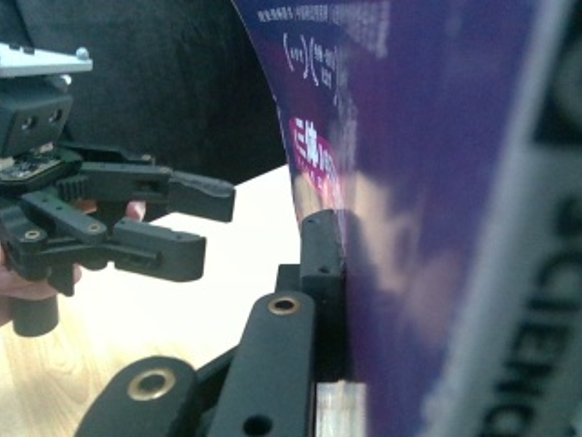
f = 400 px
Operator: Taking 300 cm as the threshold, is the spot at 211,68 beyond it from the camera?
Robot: no
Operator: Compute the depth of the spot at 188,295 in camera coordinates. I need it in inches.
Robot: about 15.8 in
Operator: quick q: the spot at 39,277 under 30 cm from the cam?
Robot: yes
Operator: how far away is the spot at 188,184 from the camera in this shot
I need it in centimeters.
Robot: about 23.8 cm
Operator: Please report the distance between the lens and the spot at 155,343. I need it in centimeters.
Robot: about 35.3 cm
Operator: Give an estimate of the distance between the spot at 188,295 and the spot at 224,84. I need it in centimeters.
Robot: about 101.7 cm
